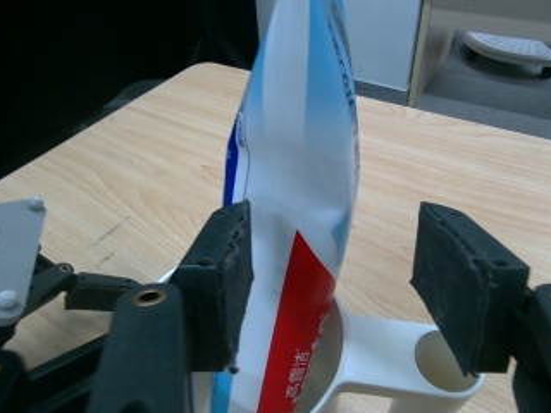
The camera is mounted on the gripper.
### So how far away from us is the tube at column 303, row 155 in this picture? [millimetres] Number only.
84

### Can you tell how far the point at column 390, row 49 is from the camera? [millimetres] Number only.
1431

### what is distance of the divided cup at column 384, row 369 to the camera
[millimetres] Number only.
111

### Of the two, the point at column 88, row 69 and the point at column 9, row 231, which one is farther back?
point at column 88, row 69

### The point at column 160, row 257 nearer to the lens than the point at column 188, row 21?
Yes.

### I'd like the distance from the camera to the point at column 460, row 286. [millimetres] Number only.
74

